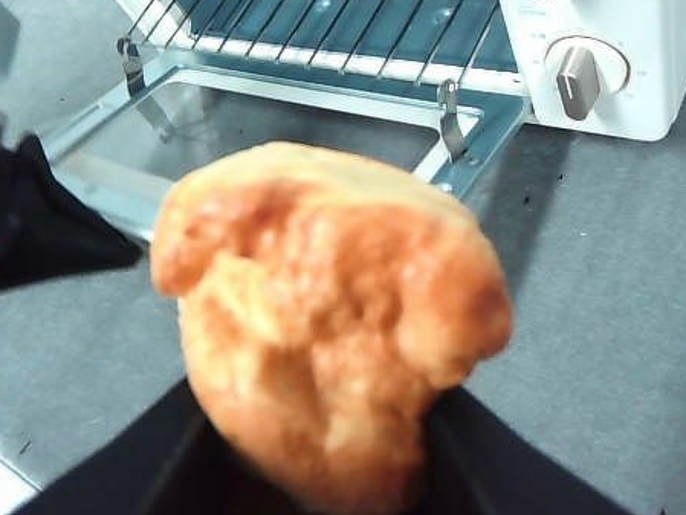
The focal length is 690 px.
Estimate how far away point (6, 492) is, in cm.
41.5
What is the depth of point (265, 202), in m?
0.087
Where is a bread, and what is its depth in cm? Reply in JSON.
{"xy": [326, 320], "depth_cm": 8.4}
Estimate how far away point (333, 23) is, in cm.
49.2
